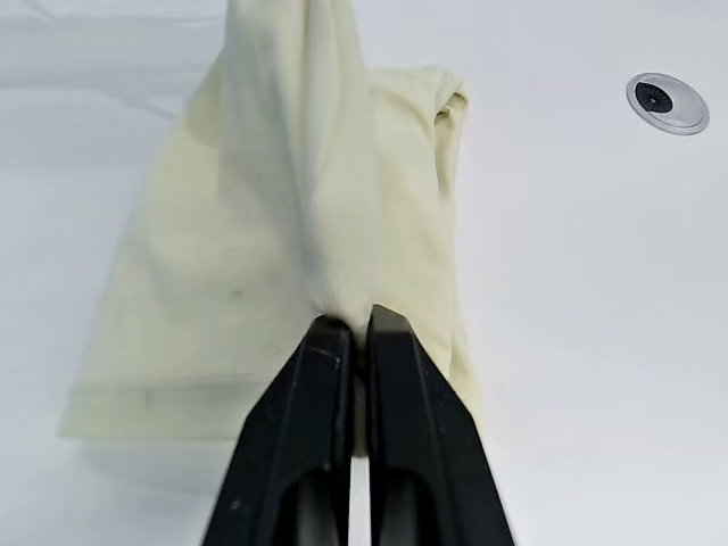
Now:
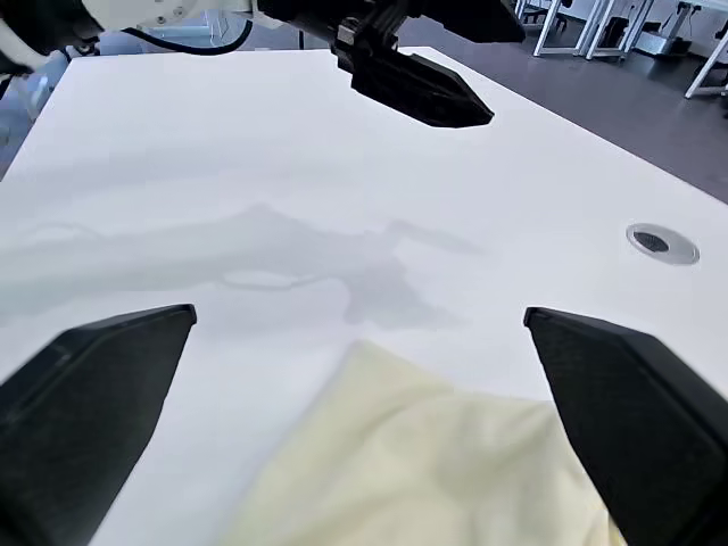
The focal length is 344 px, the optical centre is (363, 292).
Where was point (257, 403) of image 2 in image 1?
[122, 214]
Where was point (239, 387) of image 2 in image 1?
[108, 197]
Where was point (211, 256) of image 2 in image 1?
[116, 55]
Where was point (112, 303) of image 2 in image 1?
[13, 100]
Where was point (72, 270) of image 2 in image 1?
out of view
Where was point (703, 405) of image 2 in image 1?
on the gripper
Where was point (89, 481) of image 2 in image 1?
on the gripper
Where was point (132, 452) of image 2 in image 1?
on the gripper
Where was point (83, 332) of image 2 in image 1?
on the gripper
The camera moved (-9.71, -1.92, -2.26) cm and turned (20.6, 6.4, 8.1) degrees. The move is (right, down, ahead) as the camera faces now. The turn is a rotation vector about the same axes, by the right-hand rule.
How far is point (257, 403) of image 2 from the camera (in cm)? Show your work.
Same point in image 1: (122, 214)
Lens distortion: small
Corrected for the turn = (122, 214) rotated by (-20.6, -6.4, -8.1) degrees = (59, 379)
Shift in x = 59 − 257 = -198 px
Pixels from centre = 59 − 363 = -304 px
Depth = (focal length × move right − pixels from centre × move ahead) ÷ shift = (344 × (-9.71) − (-304) × (-2.26)) ÷ (-198) = (-3340.24 − 687.04) ÷ (-198) = -4027.28 ÷ (-198) = 20.3 cm
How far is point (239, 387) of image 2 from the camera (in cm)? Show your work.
Same point in image 1: (108, 197)
Lens distortion: small
Corrected for the turn = (108, 197) rotated by (-20.6, -6.4, -8.1) degrees = (45, 362)
Shift in x = 45 − 239 = -194 px
Pixels from centre = 45 − 363 = -318 px
Depth = (focal length × move right − pixels from centre × move ahead) ÷ shift = (344 × (-9.71) − (-318) × (-2.26)) ÷ (-194) = (-3340.24 − 718.68) ÷ (-194) = -4058.92 ÷ (-194) = 20.9 cm
